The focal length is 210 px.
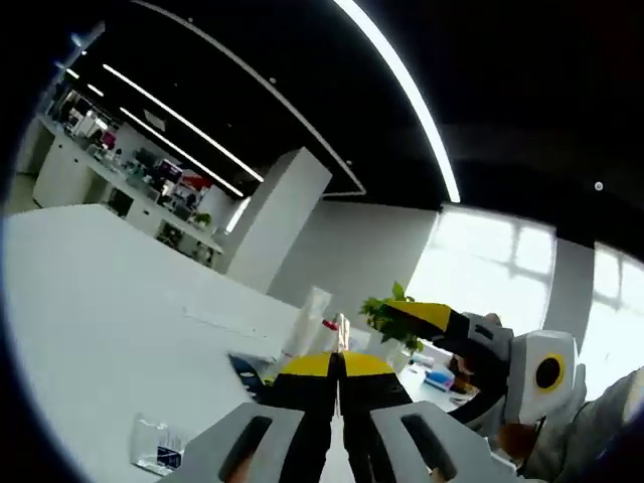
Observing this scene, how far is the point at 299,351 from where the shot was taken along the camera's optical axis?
1.335 feet

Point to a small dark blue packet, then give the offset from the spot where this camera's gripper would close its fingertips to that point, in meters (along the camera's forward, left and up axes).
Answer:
(246,368), offset (0.172, 0.141, -0.141)

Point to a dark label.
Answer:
[169,458]

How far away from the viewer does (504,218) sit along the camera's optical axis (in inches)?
78.63

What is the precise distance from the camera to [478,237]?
2152 mm

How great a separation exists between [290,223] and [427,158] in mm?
2059

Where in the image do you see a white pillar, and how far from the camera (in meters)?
(283, 215), 2.937 meters

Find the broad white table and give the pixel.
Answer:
(91, 302)

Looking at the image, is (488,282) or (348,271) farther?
(348,271)

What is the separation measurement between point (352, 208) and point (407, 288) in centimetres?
168.6

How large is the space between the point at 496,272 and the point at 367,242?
1836 mm

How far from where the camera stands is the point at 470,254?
7.074 ft

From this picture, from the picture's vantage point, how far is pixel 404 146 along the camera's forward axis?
7.064 ft

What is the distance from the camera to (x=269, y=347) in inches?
17.49

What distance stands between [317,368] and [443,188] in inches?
113.32

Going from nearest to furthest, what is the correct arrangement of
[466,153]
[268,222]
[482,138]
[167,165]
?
[482,138], [466,153], [268,222], [167,165]

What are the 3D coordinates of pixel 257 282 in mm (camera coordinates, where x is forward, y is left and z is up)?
(2933, 1086, -413)

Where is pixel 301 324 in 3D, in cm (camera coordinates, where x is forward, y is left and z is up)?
(41.3, 6.3, -14.4)

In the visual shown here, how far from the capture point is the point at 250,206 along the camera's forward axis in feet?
9.633

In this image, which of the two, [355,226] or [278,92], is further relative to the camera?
[355,226]

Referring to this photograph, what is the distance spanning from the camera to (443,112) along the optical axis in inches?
58.15

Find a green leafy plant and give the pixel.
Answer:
[388,313]
